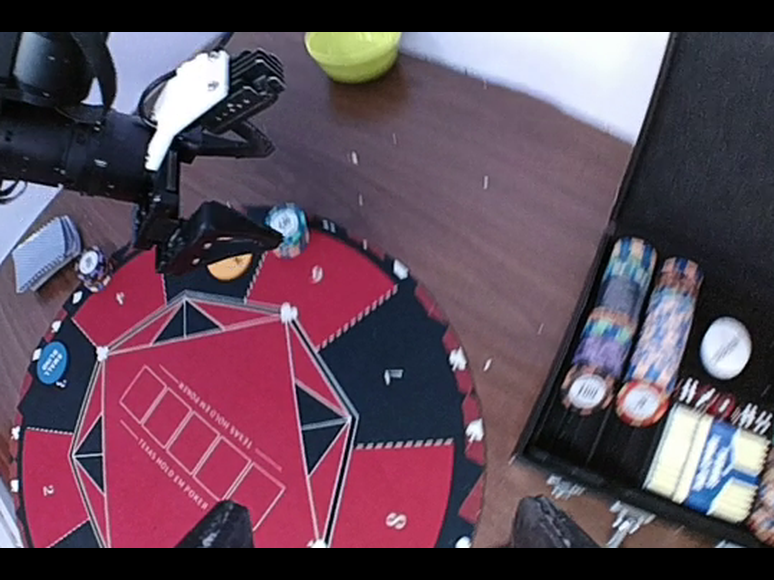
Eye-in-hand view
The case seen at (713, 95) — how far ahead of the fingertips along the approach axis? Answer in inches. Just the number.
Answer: 9.2
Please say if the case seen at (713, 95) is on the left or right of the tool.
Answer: right
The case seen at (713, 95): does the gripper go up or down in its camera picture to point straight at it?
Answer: up
